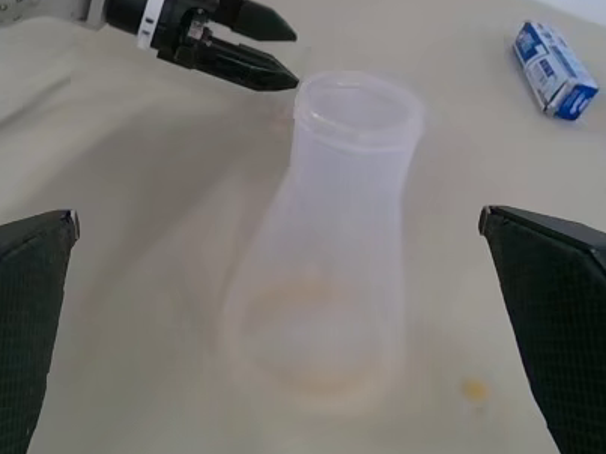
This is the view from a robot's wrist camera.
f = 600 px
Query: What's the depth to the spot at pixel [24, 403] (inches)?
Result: I'd say 3.0 inches.
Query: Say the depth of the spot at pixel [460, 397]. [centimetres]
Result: I'd estimate 28.2 centimetres.
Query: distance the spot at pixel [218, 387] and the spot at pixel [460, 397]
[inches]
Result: They're about 4.3 inches apart.
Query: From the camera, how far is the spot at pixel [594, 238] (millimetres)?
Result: Approximately 80 millimetres.
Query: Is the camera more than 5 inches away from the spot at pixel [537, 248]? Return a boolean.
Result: False
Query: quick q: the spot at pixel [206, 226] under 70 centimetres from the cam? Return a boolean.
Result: True
